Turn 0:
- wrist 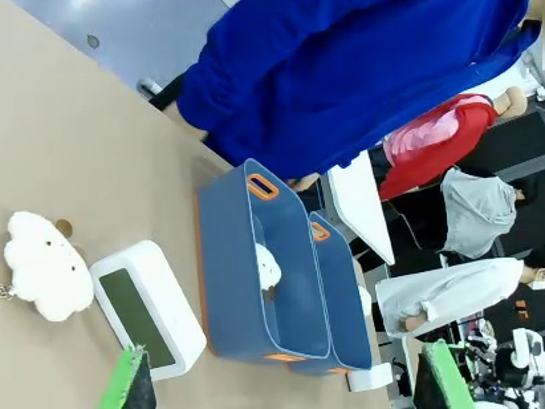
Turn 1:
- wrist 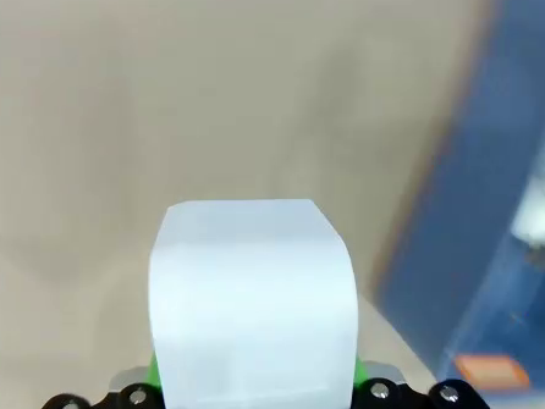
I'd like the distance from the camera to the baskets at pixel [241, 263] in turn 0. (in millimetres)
603 millimeters
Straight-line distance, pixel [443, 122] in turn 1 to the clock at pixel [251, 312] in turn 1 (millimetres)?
222 millimeters
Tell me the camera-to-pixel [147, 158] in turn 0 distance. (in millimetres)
628 millimeters
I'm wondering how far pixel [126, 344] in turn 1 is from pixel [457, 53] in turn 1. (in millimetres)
277 millimeters
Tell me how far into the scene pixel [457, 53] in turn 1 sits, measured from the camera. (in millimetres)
256 millimeters
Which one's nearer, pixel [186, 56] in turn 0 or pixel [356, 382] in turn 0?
pixel [356, 382] in turn 0
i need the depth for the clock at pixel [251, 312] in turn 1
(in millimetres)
95 millimeters
